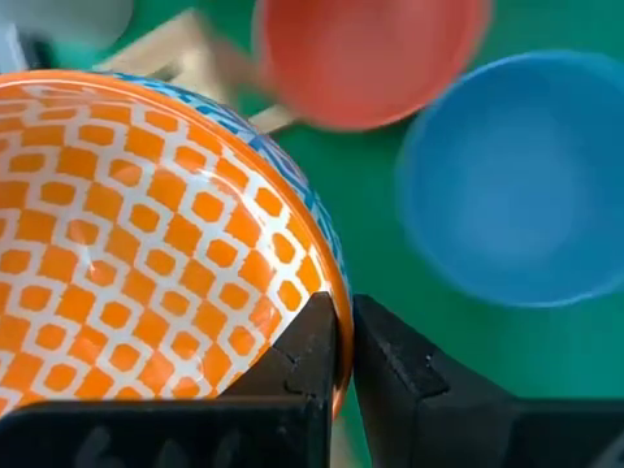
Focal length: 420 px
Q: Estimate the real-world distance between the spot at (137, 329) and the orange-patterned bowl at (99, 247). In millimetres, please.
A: 32
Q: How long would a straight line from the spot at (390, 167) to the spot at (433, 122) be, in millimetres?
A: 78
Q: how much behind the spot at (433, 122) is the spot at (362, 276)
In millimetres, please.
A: 87
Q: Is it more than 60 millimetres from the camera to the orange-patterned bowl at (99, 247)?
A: Yes
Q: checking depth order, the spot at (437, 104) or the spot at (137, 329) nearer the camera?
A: spot at (137, 329)
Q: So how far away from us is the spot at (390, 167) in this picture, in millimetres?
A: 345
